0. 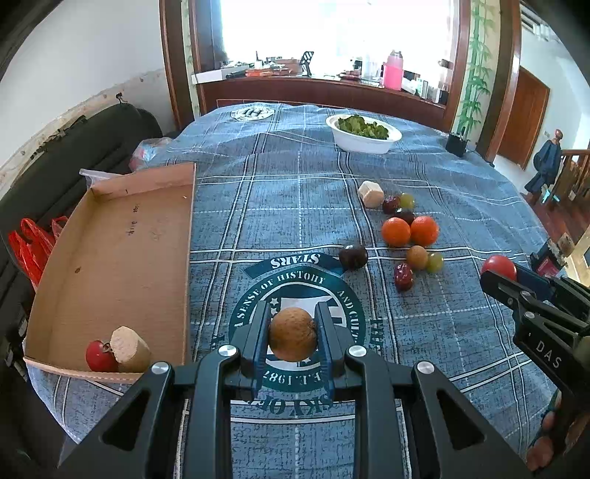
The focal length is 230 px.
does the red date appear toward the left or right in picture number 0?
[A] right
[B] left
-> A
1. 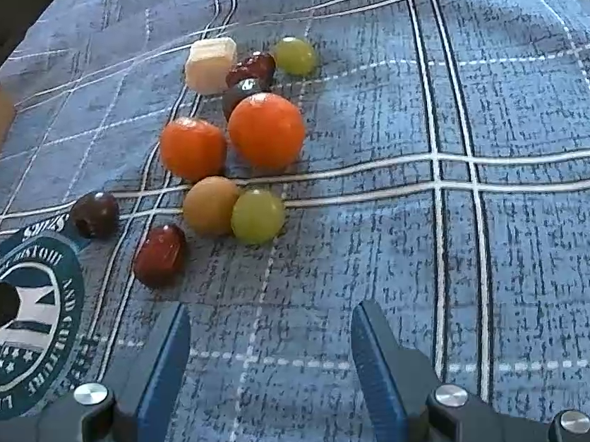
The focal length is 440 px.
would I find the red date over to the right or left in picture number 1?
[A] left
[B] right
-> A
